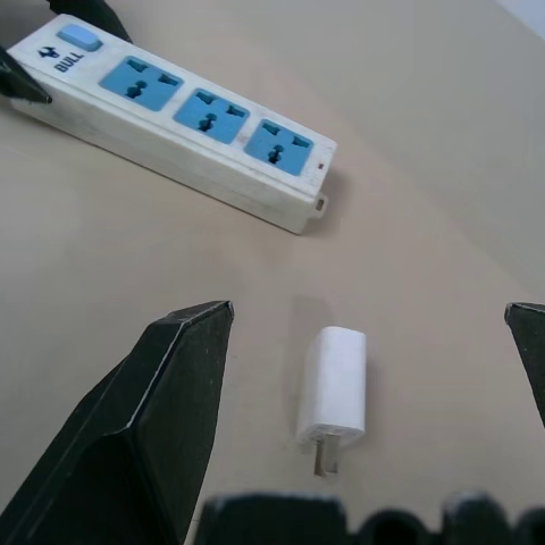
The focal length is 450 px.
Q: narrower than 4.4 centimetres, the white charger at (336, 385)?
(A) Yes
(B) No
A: A
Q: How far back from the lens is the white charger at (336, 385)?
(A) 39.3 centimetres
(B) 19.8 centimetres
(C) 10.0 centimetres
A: B
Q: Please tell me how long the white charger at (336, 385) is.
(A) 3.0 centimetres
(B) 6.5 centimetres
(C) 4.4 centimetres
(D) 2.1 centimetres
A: B
